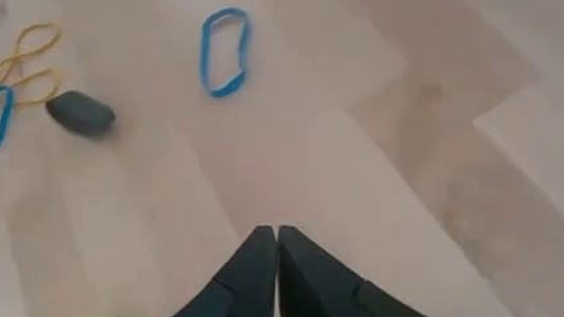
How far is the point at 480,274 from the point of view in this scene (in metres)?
0.206

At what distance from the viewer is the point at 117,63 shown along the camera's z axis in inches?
12.47

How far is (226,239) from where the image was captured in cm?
23.7

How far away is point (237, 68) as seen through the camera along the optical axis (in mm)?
289

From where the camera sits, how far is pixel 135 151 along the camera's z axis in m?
0.277

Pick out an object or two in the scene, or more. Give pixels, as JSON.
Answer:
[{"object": "blue band", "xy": [224, 50]}]

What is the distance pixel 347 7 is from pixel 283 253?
0.235m

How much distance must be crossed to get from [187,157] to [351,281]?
20.5cm

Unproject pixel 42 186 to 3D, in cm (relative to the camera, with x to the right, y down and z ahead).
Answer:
(-16.9, 1.9, 28.0)

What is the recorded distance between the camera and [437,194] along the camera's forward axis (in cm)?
22.6

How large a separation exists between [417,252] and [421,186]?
0.116 ft

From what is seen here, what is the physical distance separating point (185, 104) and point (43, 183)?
0.380 feet

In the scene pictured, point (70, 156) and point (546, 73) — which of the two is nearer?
point (546, 73)

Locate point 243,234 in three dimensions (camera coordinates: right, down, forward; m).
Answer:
(-0.022, 0.043, 0.236)

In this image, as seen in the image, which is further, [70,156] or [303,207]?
[70,156]

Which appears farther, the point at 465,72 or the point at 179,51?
the point at 179,51

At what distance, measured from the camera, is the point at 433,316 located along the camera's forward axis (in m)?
0.201

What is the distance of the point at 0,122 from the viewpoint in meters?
0.311
